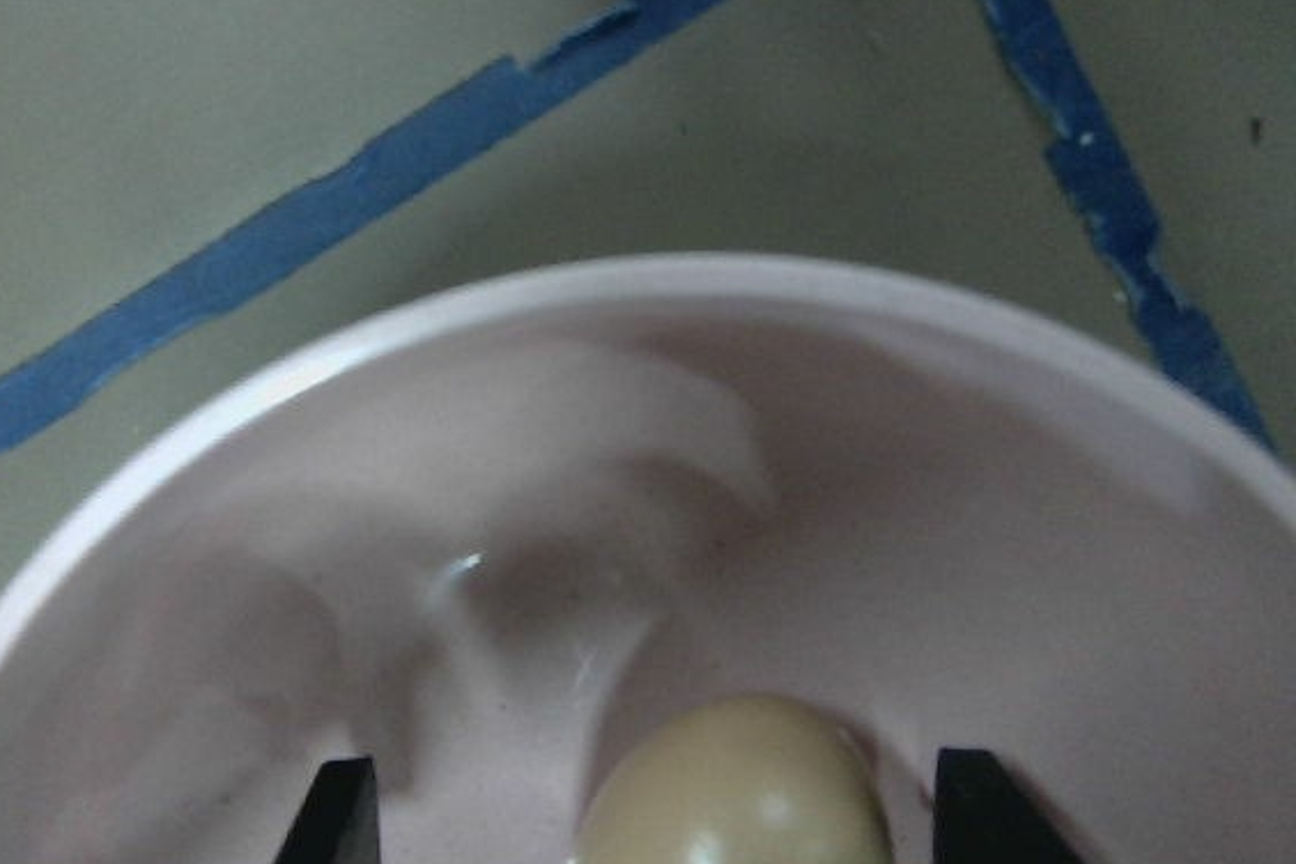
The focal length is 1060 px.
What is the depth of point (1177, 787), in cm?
15.5
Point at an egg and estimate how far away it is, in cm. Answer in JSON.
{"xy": [731, 846], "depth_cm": 14.7}
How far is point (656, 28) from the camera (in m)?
0.15
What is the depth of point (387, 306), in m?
0.16
